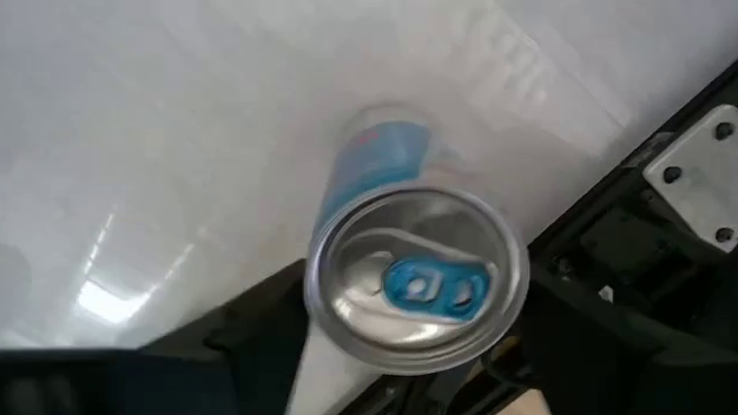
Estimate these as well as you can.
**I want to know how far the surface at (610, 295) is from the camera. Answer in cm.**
18.2 centimeters.

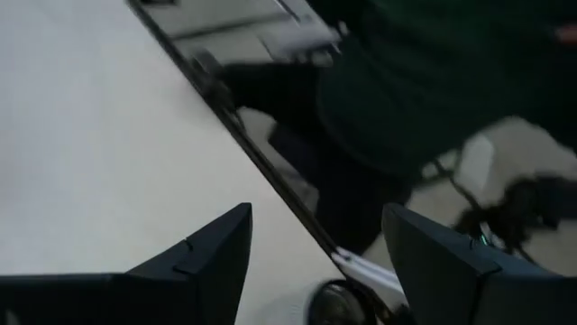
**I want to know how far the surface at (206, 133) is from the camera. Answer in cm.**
43.4 centimeters.

